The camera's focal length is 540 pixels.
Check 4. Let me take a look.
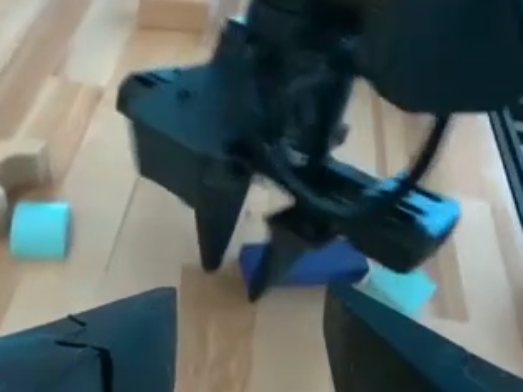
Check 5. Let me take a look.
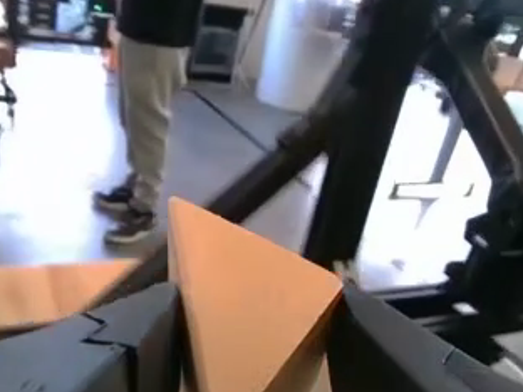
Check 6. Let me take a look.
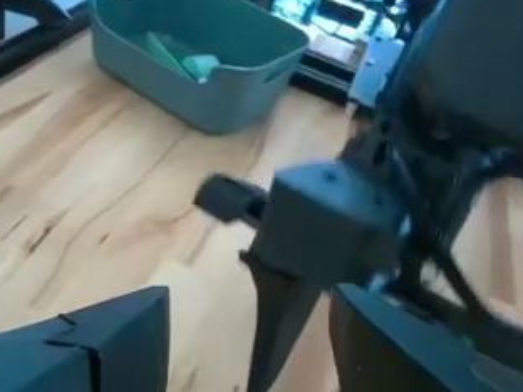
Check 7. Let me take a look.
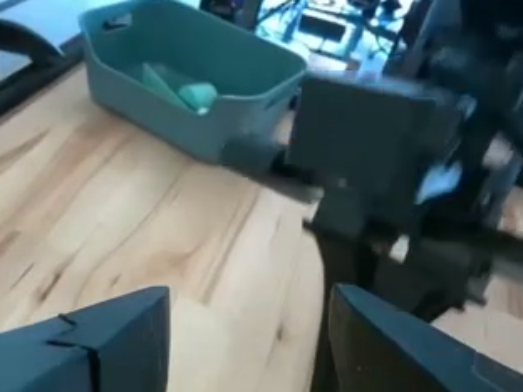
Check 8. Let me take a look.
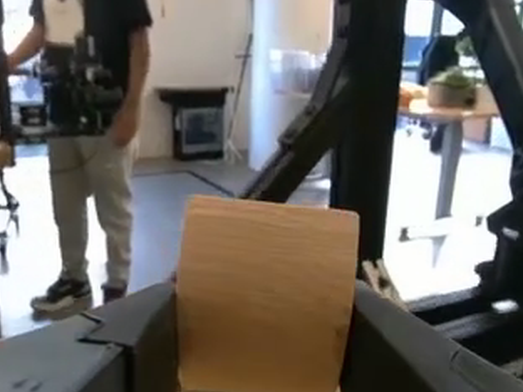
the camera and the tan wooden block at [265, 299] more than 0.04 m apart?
Yes

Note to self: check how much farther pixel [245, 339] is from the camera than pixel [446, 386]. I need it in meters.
Roughly 0.029 m

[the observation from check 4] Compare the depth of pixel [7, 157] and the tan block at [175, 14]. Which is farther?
The tan block at [175, 14]

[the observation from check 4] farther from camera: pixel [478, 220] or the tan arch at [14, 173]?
Pixel [478, 220]

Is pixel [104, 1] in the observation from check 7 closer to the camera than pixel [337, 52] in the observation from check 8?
No

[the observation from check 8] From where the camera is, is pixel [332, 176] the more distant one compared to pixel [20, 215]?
No

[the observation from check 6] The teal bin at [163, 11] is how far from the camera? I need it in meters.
Roughly 0.613 m

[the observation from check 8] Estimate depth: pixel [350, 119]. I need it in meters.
Roughly 0.371 m

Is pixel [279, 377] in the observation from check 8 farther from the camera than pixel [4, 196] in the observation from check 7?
No

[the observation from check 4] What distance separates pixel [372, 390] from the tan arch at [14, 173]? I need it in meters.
Roughly 0.285 m

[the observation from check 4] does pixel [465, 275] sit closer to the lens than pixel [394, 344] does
No

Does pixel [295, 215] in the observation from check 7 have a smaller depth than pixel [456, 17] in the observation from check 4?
No

